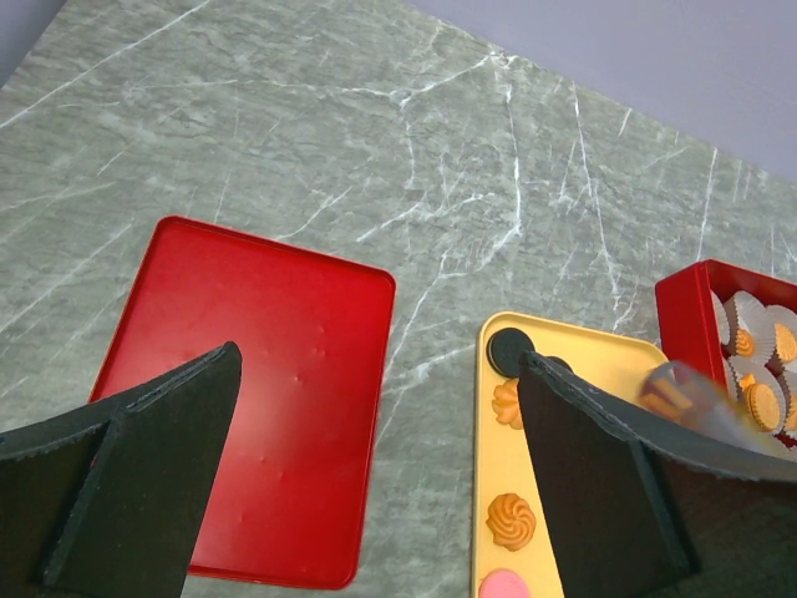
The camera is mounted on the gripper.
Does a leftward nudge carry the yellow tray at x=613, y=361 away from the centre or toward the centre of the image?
toward the centre
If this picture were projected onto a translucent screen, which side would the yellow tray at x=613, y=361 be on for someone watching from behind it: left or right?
left
